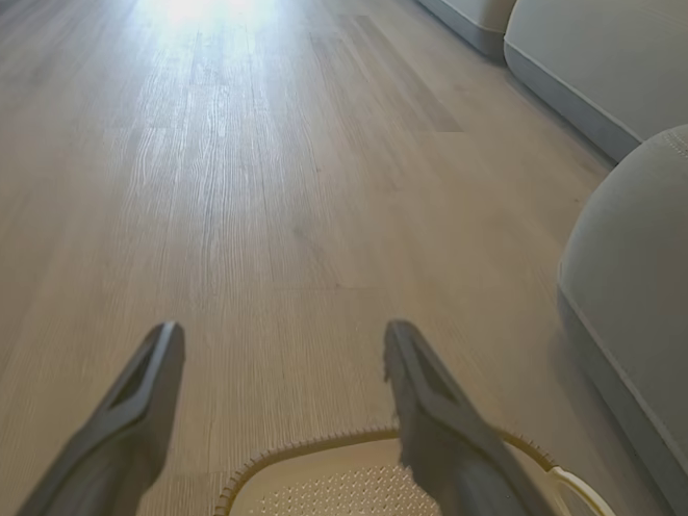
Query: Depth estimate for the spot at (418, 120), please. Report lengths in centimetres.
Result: 134.6cm
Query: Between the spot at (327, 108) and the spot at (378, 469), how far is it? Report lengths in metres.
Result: 1.061m
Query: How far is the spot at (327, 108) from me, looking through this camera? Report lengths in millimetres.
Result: 1347mm
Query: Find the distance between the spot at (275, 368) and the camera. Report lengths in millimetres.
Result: 665mm
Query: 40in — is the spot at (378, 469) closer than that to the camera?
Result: yes
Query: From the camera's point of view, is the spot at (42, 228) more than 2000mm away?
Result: no
